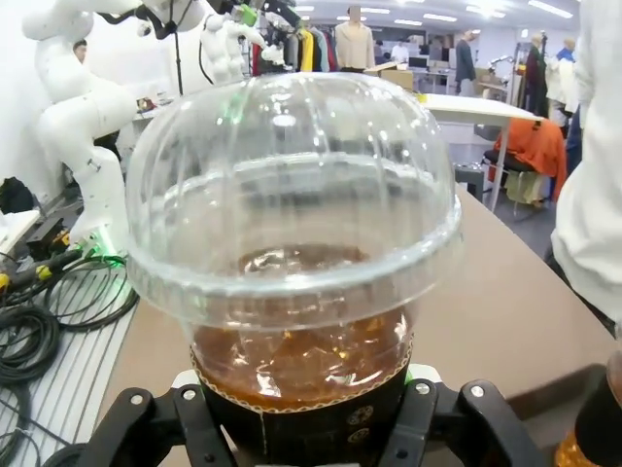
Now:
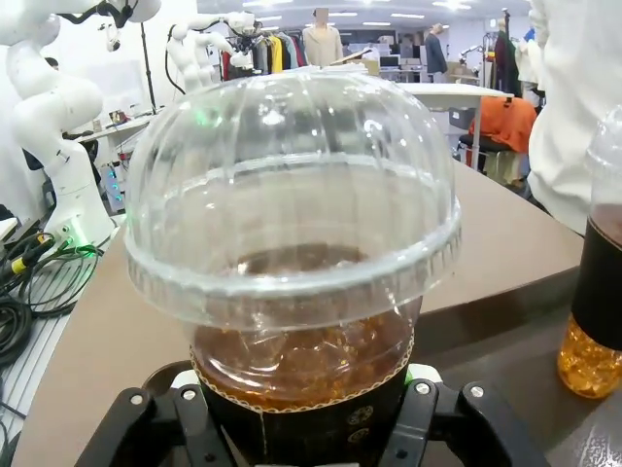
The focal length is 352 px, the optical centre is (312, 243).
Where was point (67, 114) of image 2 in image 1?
[100, 122]
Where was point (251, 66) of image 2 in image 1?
[282, 61]
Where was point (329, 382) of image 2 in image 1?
moved
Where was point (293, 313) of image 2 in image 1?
moved
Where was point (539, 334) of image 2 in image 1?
[543, 426]
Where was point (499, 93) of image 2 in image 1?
[528, 115]
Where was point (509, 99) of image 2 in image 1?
[538, 123]
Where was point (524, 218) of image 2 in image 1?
[548, 294]
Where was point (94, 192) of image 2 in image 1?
[122, 200]
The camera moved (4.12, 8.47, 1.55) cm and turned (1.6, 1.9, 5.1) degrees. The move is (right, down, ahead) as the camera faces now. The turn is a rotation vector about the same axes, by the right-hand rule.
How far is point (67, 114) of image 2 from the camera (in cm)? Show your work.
Same point in image 1: (100, 122)
Lens distortion: too large to triangulate
Estimated depth ≈ 60.6 cm
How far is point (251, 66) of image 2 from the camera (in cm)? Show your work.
Same point in image 1: (282, 61)
Lens distortion: too large to triangulate
Estimated depth ≈ 261.1 cm
